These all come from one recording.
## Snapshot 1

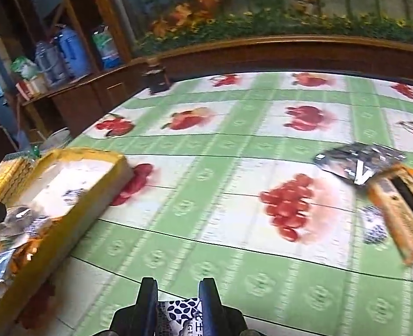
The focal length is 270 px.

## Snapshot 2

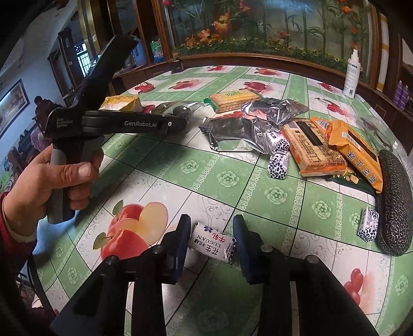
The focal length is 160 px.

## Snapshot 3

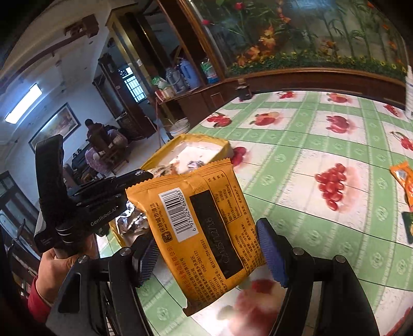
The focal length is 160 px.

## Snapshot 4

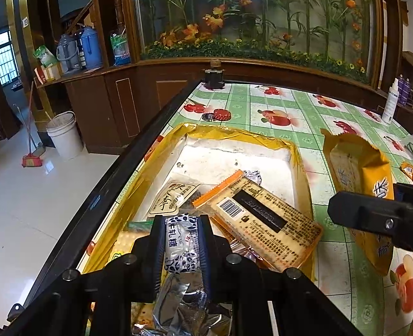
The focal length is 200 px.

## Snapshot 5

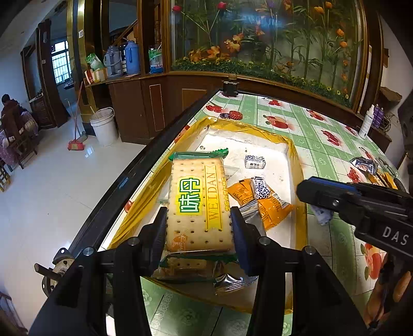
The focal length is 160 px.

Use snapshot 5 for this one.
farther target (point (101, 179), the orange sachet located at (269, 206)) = point (101, 179)
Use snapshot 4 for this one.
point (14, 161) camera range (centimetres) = 152.9
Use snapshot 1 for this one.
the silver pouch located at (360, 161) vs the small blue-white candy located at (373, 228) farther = silver pouch
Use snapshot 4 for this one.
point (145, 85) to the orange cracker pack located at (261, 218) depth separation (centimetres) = 113.2
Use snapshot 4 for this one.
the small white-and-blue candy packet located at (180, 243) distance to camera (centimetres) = 10.2
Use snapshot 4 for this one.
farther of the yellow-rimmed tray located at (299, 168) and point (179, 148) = point (179, 148)
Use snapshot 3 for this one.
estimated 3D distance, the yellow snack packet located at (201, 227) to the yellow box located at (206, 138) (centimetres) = 30.9
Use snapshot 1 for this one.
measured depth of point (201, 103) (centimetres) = 53.5
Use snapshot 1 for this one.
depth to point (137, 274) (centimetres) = 22.5
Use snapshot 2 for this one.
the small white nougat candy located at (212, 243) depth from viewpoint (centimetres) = 10.2
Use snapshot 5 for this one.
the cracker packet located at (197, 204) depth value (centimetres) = 11.3
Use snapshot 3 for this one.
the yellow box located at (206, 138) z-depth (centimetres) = 37.5
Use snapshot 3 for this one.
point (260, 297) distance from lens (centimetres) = 13.2
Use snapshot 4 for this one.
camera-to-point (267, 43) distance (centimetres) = 108.6
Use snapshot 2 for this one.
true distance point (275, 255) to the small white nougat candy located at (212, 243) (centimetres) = 4.7
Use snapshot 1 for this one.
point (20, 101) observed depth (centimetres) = 176.1
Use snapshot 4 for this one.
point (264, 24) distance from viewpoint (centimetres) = 101.0
